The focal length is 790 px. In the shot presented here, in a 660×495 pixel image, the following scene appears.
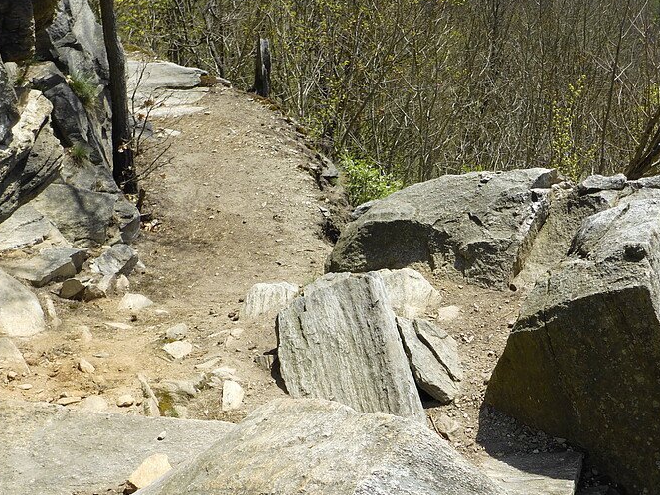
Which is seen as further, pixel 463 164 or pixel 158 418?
pixel 463 164

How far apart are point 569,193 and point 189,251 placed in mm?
4091

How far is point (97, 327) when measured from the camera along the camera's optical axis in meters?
6.29

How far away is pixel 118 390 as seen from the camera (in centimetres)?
527

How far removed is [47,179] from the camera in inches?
145

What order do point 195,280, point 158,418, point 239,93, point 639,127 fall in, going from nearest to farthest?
point 158,418 < point 195,280 < point 639,127 < point 239,93

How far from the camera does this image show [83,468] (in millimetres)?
4055

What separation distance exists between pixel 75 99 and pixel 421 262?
13.1 ft

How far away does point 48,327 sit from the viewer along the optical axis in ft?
19.8

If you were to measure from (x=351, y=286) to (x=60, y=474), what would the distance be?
243 centimetres

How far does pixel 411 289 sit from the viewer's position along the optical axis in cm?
611

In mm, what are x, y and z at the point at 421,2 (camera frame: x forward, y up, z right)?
(14353, 4449, 1676)

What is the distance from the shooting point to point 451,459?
2.71 metres

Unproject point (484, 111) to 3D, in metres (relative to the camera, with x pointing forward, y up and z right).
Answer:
(16.42, 2.83, 3.23)

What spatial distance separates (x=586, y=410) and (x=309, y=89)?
1035 cm

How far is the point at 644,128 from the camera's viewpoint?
8.66m

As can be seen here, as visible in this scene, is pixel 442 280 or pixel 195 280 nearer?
pixel 442 280

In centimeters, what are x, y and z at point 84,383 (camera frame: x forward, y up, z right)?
(531, -90, -162)

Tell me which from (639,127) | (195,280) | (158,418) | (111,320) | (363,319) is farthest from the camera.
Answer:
(639,127)

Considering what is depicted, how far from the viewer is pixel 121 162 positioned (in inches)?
355

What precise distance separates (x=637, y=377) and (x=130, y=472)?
2.54 metres

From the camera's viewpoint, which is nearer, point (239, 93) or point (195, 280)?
point (195, 280)

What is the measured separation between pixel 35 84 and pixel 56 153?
14.7 feet
